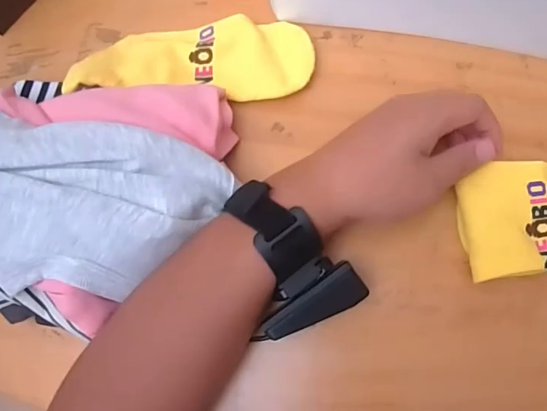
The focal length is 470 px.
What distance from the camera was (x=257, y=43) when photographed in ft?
1.207

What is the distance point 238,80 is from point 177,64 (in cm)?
5.4

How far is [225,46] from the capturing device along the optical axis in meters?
0.374

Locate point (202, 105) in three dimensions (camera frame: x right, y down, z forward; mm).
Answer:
(-52, -69, 325)

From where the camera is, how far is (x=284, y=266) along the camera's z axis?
0.896 feet

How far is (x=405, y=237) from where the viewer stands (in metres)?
0.328

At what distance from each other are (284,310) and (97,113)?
0.182 meters

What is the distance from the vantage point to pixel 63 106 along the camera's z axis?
12.46 inches

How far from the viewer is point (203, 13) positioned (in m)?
0.397

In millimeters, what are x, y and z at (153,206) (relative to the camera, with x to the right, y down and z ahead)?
(-75, 0, 285)

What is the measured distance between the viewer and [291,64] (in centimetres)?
35.9

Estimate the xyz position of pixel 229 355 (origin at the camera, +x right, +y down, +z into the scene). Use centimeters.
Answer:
(-3.1, 9.2, 28.3)

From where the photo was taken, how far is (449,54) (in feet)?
1.194

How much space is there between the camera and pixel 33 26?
0.423 metres

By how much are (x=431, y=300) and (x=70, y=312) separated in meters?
0.245
